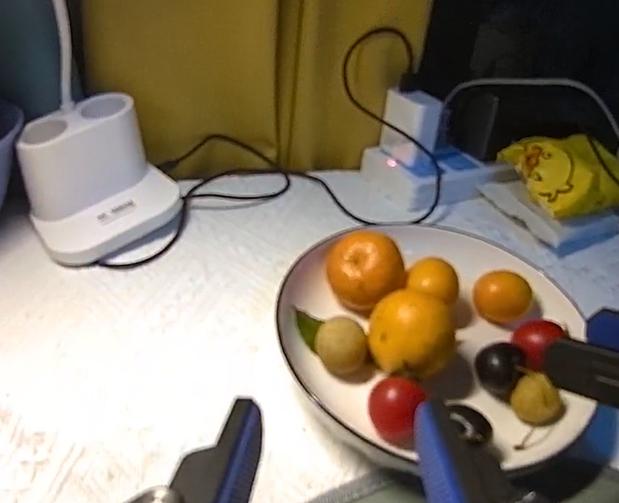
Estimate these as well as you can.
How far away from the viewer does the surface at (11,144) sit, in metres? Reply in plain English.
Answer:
The range from the camera to the surface at (11,144) is 0.261 metres.
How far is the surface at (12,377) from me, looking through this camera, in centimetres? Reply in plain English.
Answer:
The camera is separated from the surface at (12,377) by 20.3 centimetres.
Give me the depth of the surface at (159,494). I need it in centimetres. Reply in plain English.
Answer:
The surface at (159,494) sits 7.5 centimetres from the camera.
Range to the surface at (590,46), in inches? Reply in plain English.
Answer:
The range from the camera to the surface at (590,46) is 19.4 inches.
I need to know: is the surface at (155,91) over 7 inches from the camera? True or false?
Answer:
True
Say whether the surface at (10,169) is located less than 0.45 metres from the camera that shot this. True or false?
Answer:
True
